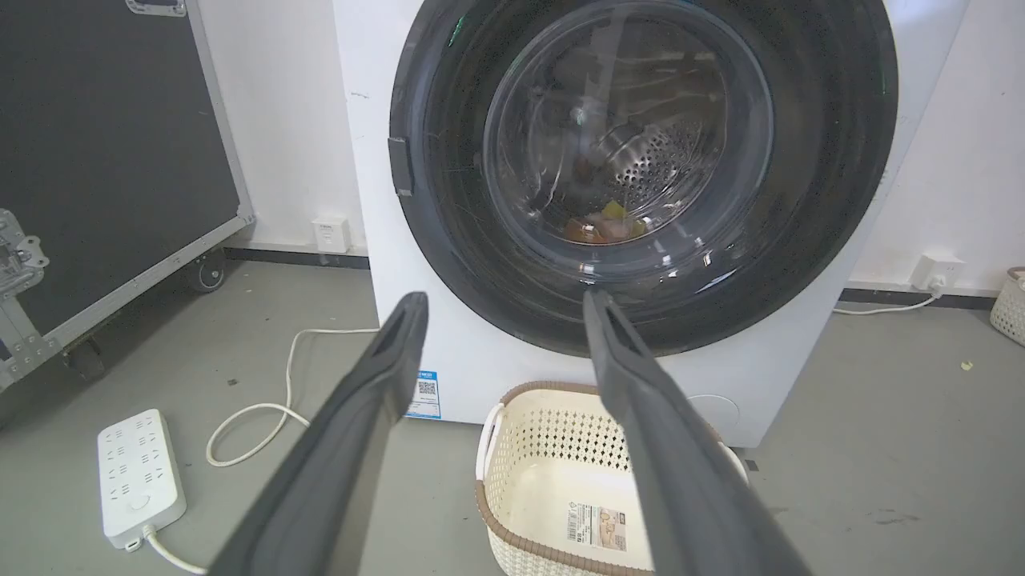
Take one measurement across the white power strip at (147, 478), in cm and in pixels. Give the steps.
True size ≈ 11.1 cm
Edges: (101, 490), (177, 471)
Apparent size = √((177 - 101)² + (490 - 471)²) = 78 px
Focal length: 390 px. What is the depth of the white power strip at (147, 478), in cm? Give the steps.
Distance = focal length · true size / apparent size = 390 · 11.1 / 78 = 55.5 cm
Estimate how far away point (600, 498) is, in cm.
58.9
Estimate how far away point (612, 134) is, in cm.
45.4
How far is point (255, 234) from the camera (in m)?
1.198
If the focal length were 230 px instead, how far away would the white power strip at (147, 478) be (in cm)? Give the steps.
Distance = focal length · true size / apparent size = 230 · 11.1 / 78 = 32.7 cm
